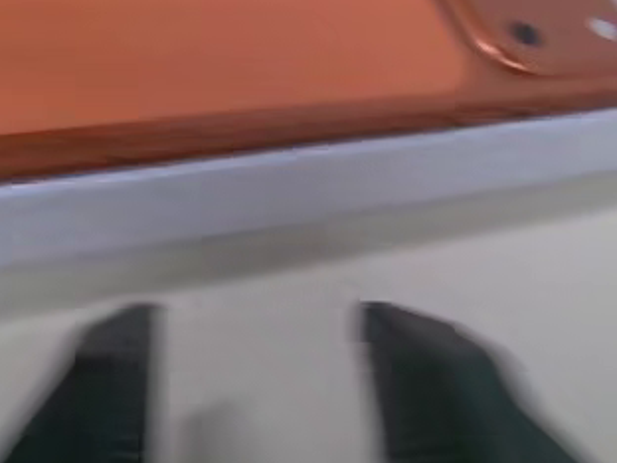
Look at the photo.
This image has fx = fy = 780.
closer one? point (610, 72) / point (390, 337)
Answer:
point (390, 337)
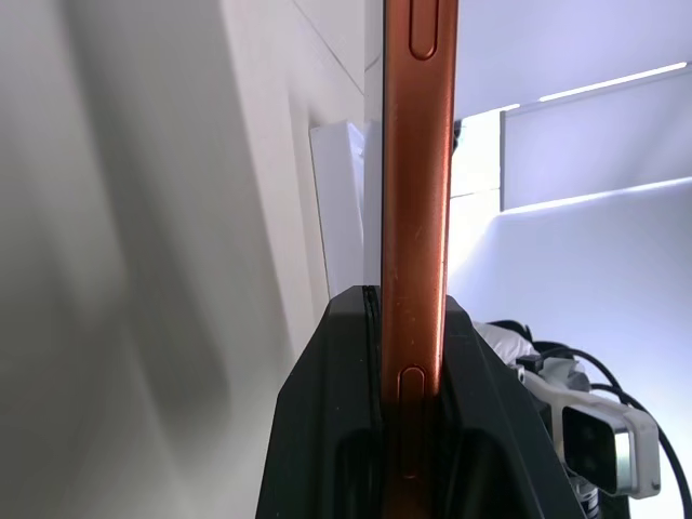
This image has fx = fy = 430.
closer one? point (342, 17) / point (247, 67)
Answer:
point (247, 67)
